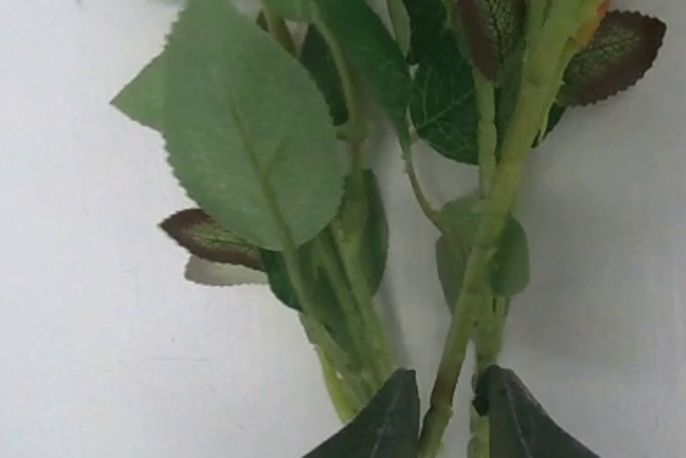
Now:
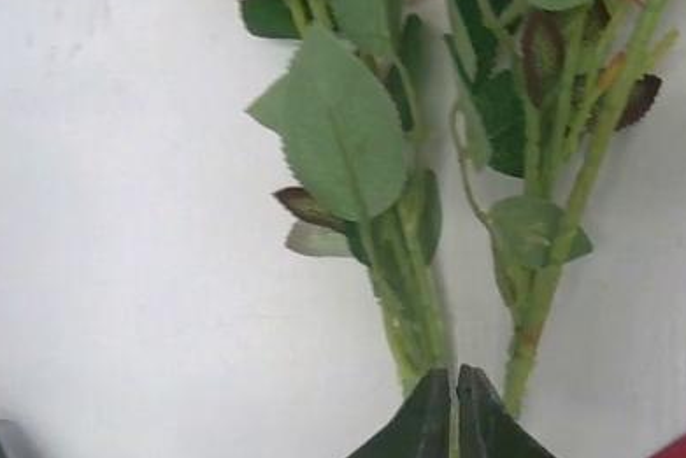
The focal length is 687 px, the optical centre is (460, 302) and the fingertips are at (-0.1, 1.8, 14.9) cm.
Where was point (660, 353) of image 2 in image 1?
[675, 402]
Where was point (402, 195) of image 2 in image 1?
[338, 213]
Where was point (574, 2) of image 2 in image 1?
out of view
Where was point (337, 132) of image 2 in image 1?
[244, 135]
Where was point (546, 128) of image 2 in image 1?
[506, 101]
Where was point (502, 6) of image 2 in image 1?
out of view
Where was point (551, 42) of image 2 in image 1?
out of view
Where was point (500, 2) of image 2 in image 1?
out of view
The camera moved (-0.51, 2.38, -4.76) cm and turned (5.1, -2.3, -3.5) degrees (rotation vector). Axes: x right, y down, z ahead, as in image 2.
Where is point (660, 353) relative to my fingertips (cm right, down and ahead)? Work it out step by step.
Same point in image 1: (675, 402)
Lens distortion: small
Corrected for the turn = (675, 402) rotated by (-5.1, 2.3, 3.5) degrees = (701, 482)
Parallax in y = 482 - 353 = 129 px
Pixels from centre = 482 - 302 = 180 px
Depth = (focal length * move down - pixels from centre * move ahead) / parallax = (687 * 2.38 - 180 * (-4.76)) / 129 = (1635.06 - (-856.8)) / 129 = 2491.86 / 129 = 19.3 cm
Right of the camera = (x - centre x) * depth / focal length = (660 - 460) * 19.3 / 687 = 5.6 cm
Down from the camera = (y - centre y) * depth / focal length = (353 - 302) * 19.3 / 687 = 1.4 cm
Offset = (right, down, depth) - fingertips = (5.6, 1.4, 19.3) - (-0.1, 1.8, 14.9) = (5.7, -0.4, 4.4) cm
Between the fingers? no
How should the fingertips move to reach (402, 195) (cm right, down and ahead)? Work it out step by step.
Same point in image 1: (338, 213)
Lens distortion: small
Corrected for the turn = (338, 213) rotated by (-5.1, 2.3, 3.5) degrees = (371, 269)
Parallax in y = 269 - 195 = 74 px
Pixels from centre = 269 - 302 = -33 px
Depth = (focal length * move down - pixels from centre * move ahead) / parallax = (687 * 2.38 - (-33) * (-4.76)) / 74 = (1635.06 - 157.08) / 74 = 1477.98 / 74 = 20.0 cm
Right of the camera = (x - centre x) * depth / focal length = (402 - 460) * 20.0 / 687 = -1.7 cm
Down from the camera = (y - centre y) * depth / focal length = (195 - 302) * 20.0 / 687 = -3.1 cm
Offset = (right, down, depth) - fingertips = (-1.7, -3.1, 20.0) - (-0.1, 1.8, 14.9) = (-1.6, -4.9, 5.1) cm
Between the fingers? no
